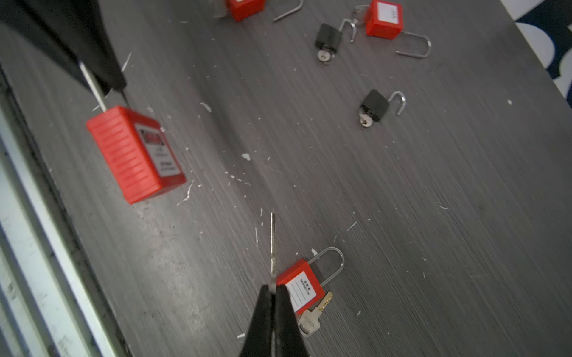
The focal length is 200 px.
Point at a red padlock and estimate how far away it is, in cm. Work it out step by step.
Position in the image: (133, 154)
Opposite edges: (96, 142), (144, 116)
Apparent size = √((144 - 96)² + (142 - 116)²) = 55 px
True size ≈ 2.8 cm
Depth = focal length × true size / apparent size = 200 × 2.8 / 55 = 10.2 cm
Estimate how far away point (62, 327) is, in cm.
19.3
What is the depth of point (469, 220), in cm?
27.6
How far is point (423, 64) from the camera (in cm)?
30.4
